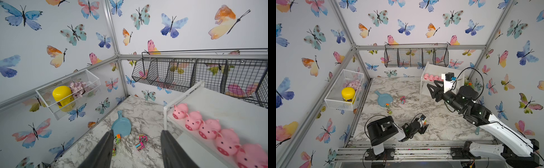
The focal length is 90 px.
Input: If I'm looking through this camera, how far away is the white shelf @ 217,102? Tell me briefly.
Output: Relative to the camera, the white shelf @ 217,102 sits at a depth of 28.3 centimetres.
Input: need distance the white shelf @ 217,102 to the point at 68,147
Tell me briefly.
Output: The distance separating the white shelf @ 217,102 and the point at 68,147 is roughly 89.7 centimetres.
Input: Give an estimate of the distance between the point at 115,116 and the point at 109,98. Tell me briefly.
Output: Straight-line distance, the point at 115,116 to the point at 109,98: 17.7 centimetres.
